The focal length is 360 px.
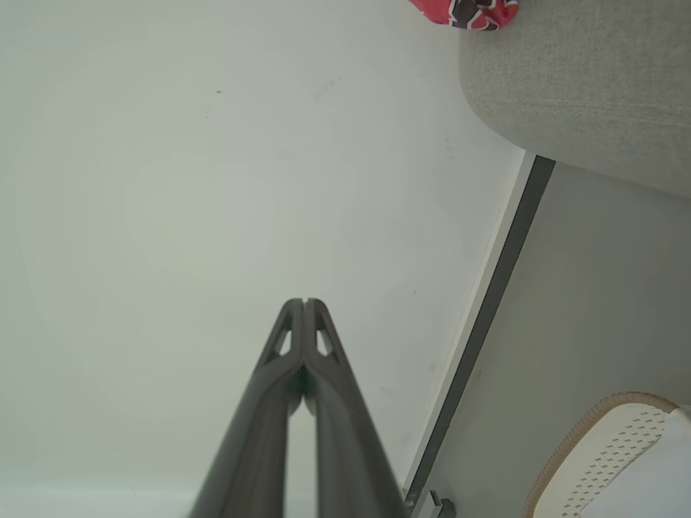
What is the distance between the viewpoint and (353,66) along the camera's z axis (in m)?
0.569

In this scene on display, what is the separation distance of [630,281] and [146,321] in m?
0.838

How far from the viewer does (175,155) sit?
57.1cm

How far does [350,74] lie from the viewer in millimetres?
573

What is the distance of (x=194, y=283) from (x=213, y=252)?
80 mm

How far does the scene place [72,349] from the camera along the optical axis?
67.4cm

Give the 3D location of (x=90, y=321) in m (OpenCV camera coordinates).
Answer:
(-0.522, 0.127, 0.658)

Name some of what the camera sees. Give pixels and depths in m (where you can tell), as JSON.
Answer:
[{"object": "clothing", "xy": [467, 10]}, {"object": "seat", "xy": [625, 93], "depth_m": 0.198}]

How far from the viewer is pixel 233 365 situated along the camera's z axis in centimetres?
76.3

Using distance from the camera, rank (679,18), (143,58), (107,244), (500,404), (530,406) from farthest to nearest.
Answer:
(500,404) → (530,406) → (107,244) → (143,58) → (679,18)

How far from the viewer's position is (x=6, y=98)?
1.599 feet

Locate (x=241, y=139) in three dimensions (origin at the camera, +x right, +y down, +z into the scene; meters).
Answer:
(-0.173, -0.196, 0.581)

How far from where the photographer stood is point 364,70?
0.575m

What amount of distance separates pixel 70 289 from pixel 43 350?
0.175 m

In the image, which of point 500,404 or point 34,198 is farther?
point 500,404

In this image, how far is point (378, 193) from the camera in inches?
25.98

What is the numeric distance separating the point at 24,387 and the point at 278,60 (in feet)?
2.844

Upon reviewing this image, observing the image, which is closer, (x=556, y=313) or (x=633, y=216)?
(x=633, y=216)
